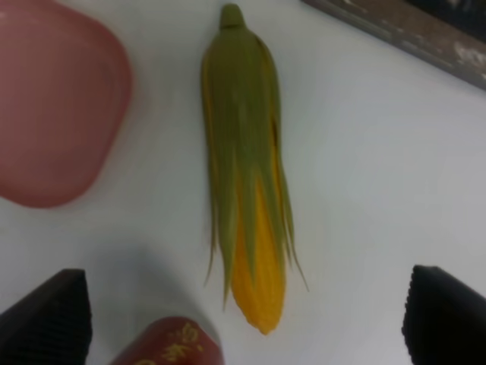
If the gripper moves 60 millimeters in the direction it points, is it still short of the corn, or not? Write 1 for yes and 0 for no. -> 1
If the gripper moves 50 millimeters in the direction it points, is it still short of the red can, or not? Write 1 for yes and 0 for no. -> 1
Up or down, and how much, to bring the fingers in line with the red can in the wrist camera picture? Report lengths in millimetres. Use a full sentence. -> The vertical component of the red can's offset from the gripper axis, in the wrist image, is 116 millimeters down.
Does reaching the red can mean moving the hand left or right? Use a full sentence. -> The side of the gripper that the red can is on is the left.
